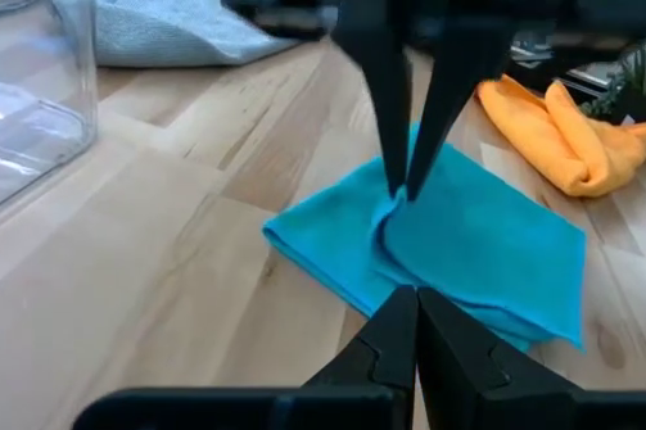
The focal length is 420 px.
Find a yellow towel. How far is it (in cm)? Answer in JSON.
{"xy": [588, 153], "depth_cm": 37.1}
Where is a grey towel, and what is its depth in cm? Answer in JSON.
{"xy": [154, 32], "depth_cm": 29.4}
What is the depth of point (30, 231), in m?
0.18
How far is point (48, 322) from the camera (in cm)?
15.2
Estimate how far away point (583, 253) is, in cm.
27.8
